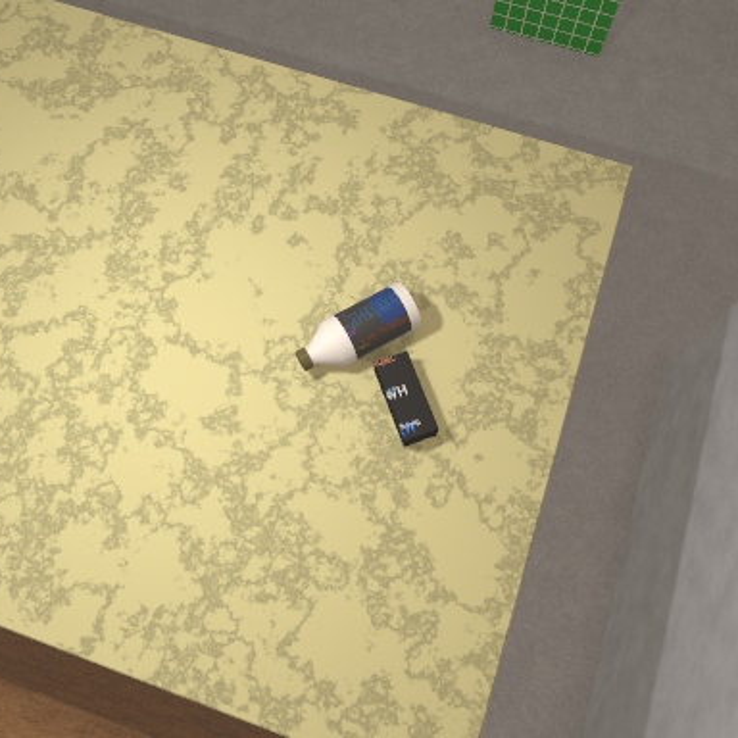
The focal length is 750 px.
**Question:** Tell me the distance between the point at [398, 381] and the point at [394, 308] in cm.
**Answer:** 9.7 cm

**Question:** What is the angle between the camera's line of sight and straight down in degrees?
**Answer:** 20 degrees

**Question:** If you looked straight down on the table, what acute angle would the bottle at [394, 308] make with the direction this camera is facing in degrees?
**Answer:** 59 degrees

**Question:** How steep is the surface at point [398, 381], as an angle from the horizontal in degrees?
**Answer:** 0 degrees

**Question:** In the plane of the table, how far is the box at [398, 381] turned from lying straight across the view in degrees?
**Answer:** 70 degrees

